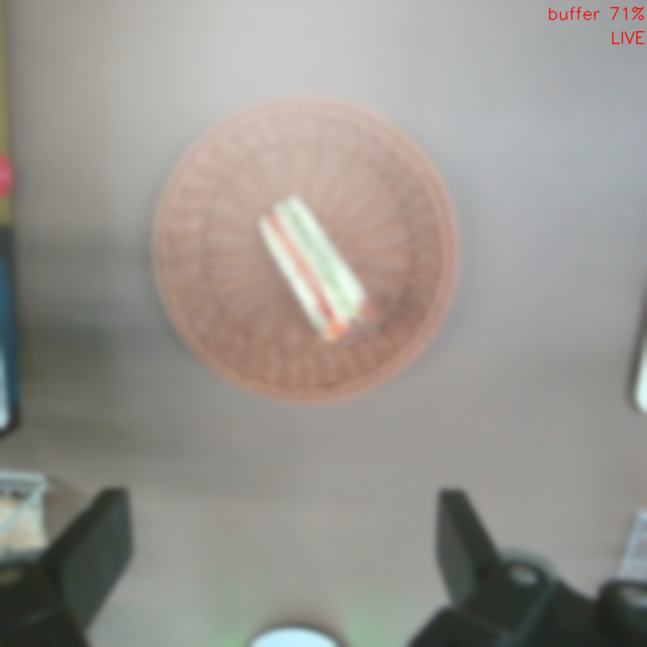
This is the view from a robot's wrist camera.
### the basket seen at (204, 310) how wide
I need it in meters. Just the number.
0.293

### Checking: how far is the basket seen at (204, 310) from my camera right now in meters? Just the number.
0.546

